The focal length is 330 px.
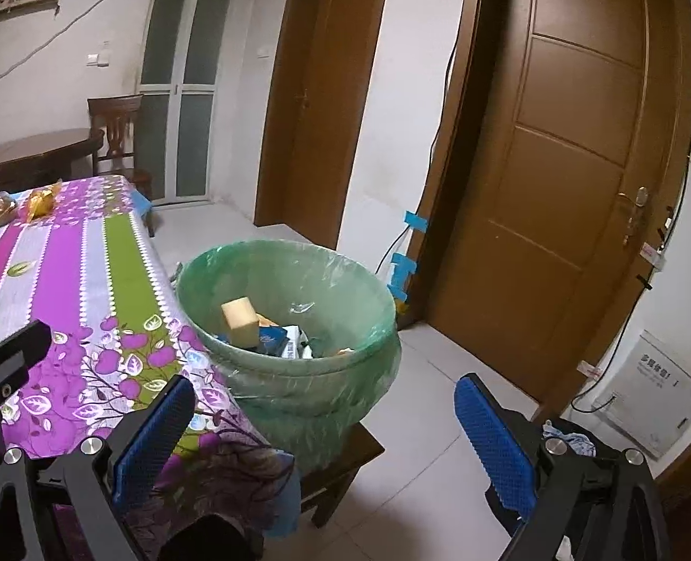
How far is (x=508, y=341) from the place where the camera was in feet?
4.51

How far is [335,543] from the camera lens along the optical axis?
2.213 ft

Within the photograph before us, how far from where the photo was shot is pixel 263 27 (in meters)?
1.85

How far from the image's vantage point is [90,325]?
21.3 cm

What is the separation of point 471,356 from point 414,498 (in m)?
0.86

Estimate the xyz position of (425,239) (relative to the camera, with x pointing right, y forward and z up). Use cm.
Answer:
(34.0, 135.6, 17.6)

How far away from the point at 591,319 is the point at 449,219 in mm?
781

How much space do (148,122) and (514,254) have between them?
2625 millimetres

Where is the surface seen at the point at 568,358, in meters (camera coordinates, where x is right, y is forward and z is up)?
(0.985, 1.159, -0.337)

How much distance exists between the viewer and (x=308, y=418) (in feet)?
0.94

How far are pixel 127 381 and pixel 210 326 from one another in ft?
0.72

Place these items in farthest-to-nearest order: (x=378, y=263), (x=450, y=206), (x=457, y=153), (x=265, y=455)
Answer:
(x=378, y=263)
(x=450, y=206)
(x=457, y=153)
(x=265, y=455)

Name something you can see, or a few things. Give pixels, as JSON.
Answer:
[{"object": "white wall box", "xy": [656, 393]}]

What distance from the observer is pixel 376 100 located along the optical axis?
1.34m

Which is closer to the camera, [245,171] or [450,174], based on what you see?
[450,174]

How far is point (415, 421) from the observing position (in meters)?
1.12

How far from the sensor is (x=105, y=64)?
1.45 metres

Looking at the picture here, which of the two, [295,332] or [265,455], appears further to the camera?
[295,332]
